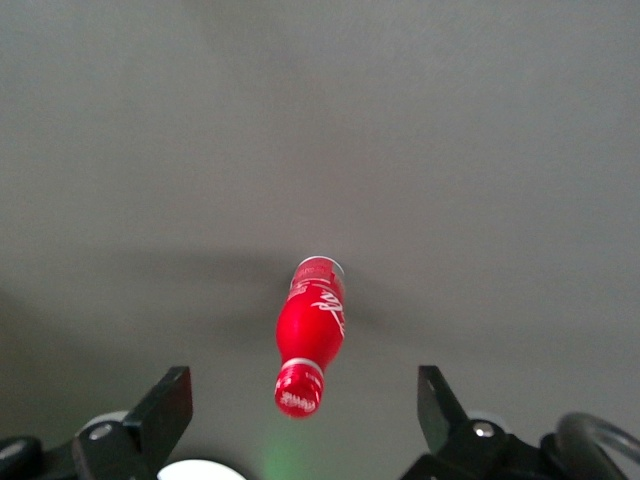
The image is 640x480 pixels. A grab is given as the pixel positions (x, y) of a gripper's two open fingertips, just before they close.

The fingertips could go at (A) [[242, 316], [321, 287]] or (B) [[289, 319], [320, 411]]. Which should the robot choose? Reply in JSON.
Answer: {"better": "B", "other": "misses"}

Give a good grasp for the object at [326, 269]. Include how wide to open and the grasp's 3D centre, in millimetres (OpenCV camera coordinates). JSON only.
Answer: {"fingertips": [[254, 376], [351, 359]], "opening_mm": 58, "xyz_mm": [-13, 74, 223]}

